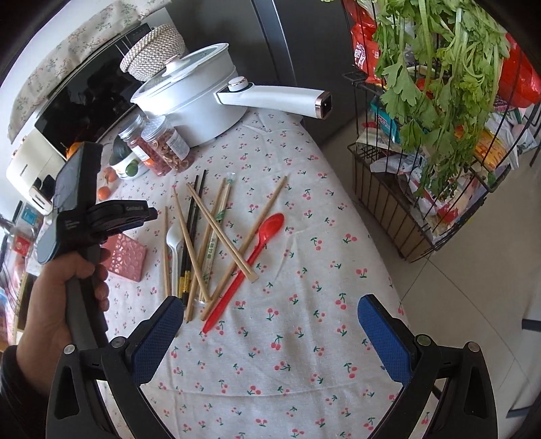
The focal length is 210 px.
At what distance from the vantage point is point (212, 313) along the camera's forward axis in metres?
0.247

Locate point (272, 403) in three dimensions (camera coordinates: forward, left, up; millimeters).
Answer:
(178, 0, -183)

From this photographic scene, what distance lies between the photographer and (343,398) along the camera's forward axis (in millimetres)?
162

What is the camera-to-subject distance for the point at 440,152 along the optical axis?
0.460 ft

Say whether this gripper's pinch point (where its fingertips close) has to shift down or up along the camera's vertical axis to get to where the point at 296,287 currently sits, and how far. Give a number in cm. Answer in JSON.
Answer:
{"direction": "down", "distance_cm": 2.1}

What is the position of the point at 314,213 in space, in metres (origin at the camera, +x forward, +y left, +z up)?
(0.271, -0.055, 0.033)

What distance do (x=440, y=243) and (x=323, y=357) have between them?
0.973 ft

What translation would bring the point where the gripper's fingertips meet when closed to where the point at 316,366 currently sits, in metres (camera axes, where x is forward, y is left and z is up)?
(0.059, -0.046, -0.100)

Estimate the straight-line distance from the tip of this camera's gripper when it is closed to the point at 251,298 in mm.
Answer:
125

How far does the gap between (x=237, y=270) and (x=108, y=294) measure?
0.537 feet

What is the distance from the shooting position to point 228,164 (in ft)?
1.173

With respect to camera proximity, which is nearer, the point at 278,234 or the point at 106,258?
the point at 106,258

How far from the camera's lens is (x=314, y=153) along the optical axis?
1.048ft

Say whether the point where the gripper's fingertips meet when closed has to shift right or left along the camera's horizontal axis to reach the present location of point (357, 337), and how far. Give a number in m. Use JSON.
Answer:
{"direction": "right", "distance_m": 0.089}

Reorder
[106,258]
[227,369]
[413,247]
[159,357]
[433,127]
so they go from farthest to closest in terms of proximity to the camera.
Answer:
[413,247]
[227,369]
[106,258]
[433,127]
[159,357]

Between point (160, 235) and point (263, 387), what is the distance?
293 mm

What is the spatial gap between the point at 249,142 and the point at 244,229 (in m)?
0.189

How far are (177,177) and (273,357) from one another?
1.215 ft

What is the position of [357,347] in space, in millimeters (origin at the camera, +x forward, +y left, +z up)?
(185, -89, -116)

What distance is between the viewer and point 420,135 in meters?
0.135

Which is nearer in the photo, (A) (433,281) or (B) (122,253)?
(B) (122,253)

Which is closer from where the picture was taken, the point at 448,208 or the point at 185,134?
the point at 448,208

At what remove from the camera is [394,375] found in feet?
0.199

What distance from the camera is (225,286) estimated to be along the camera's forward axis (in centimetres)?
26.1

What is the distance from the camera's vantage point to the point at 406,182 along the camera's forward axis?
0.322m

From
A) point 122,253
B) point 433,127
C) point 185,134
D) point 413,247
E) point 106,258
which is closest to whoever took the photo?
point 433,127

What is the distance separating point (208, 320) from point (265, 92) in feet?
1.096
